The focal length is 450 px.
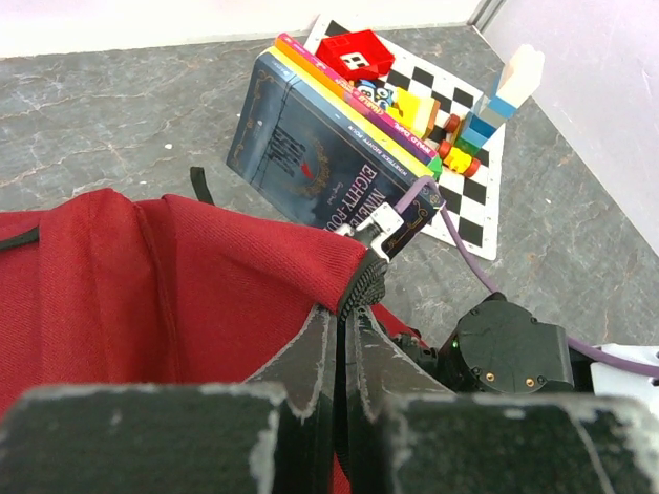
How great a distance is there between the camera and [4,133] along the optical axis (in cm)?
44.7

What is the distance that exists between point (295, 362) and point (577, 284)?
0.622m

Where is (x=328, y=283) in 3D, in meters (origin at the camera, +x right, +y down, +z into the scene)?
(0.000, 0.011, 0.133)

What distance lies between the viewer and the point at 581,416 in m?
0.031

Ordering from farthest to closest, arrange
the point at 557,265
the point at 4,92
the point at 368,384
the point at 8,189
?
1. the point at 557,265
2. the point at 4,92
3. the point at 8,189
4. the point at 368,384

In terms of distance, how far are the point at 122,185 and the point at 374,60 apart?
1.326 ft

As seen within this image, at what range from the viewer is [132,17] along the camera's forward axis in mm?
545

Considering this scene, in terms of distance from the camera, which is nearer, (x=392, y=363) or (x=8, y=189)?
(x=392, y=363)

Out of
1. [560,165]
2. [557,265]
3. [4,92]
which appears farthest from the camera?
[560,165]

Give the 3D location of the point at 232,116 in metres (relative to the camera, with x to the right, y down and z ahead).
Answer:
(-0.116, -0.156, 0.549)

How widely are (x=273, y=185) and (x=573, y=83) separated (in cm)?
59.7

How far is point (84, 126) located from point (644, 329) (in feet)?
2.442

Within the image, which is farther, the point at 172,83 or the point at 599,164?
the point at 599,164

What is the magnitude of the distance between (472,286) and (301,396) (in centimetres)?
50.6

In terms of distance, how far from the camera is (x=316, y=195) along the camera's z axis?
1.542 ft

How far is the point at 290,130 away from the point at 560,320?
41.1 cm

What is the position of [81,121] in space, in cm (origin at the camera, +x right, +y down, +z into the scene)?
(-25.8, -13.1, 48.1)

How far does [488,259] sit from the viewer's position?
572mm

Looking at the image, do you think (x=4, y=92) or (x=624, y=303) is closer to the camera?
(x=4, y=92)

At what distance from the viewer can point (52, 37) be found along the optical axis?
50.9 cm

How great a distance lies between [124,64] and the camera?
53.4 centimetres

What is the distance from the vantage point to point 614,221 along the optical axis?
2.303ft

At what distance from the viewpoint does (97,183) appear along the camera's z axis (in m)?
0.454
